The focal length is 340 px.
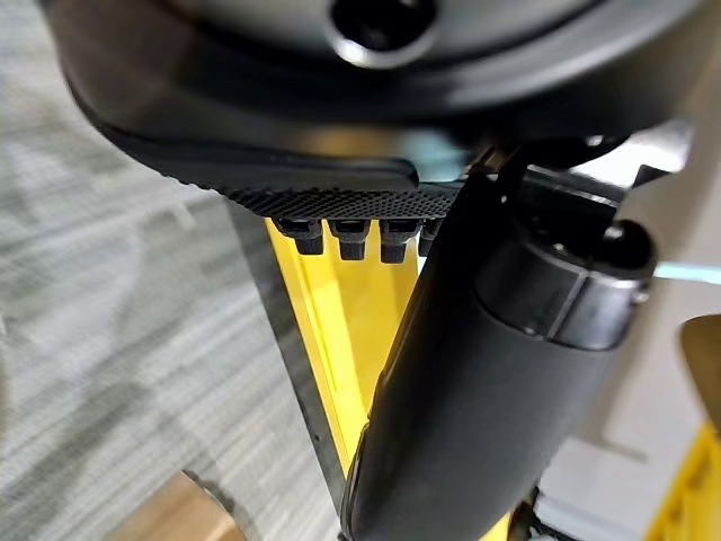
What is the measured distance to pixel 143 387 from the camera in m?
0.632

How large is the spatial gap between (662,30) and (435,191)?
0.053 meters

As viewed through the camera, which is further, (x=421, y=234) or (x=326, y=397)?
(x=326, y=397)

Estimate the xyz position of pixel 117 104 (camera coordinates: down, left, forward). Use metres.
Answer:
(-0.026, 0.037, 0.049)

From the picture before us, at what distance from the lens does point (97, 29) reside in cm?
4.0

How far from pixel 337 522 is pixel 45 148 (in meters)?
1.302

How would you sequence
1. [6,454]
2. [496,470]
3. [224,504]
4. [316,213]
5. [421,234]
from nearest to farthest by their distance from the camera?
1. [496,470]
2. [316,213]
3. [421,234]
4. [6,454]
5. [224,504]

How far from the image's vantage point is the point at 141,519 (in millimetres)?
633

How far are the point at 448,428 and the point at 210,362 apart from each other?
30.47 inches

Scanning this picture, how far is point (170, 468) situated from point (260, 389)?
228 mm

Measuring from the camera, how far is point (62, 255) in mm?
514

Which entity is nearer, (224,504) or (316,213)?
(316,213)

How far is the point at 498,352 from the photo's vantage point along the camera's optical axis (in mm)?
54

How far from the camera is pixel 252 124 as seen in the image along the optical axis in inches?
1.94

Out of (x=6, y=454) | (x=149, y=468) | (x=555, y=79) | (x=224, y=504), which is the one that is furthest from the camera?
(x=224, y=504)

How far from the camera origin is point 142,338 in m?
0.619

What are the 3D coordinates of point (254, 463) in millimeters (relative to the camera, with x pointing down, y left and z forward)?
(449, 309, 858)

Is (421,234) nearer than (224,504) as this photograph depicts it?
Yes

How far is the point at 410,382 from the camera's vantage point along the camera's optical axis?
2.46 inches

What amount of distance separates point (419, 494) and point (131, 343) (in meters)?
0.701

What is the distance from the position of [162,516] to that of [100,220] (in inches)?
21.26

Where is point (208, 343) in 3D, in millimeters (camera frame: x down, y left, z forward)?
(125, 355, 721)

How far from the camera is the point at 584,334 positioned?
0.051 m
